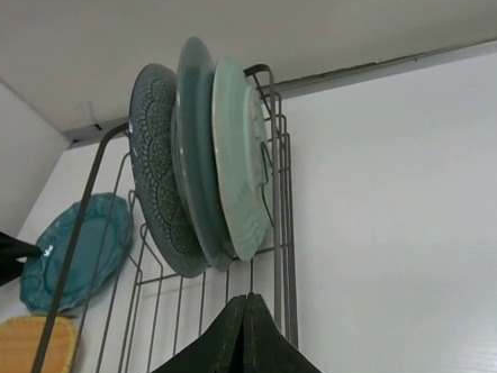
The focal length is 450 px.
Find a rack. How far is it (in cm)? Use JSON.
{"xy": [156, 303], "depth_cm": 53.3}
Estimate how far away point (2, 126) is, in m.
0.81
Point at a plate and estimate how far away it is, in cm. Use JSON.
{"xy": [152, 110], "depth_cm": 37.1}
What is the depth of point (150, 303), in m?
0.54
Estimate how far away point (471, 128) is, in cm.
46.4
